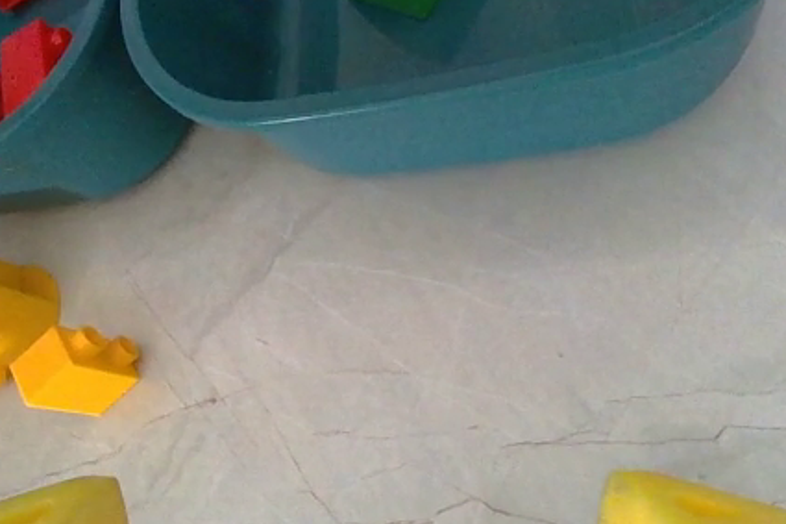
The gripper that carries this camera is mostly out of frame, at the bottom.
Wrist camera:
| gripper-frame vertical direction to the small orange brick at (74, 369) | down |
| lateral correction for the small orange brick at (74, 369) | left |
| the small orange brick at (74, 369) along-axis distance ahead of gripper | 0.10 m |
